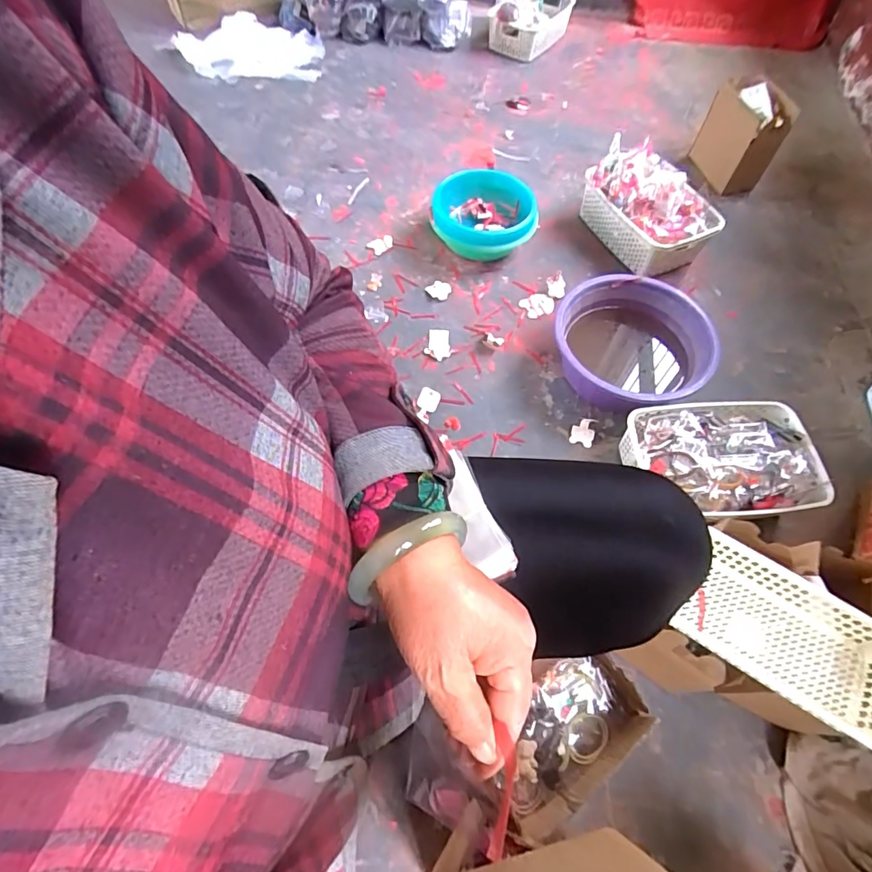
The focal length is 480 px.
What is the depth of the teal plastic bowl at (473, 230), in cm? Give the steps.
Endpoints: (430, 217), (538, 216)
Actual size ≈ 24.9 cm
Size in pixels = √((538 − 430)² + (217 − 216)²) = 108 px
Depth = focal length × actual size ÷ size in pixels = 480 × 24.9 ÷ 108 = 110.7 cm
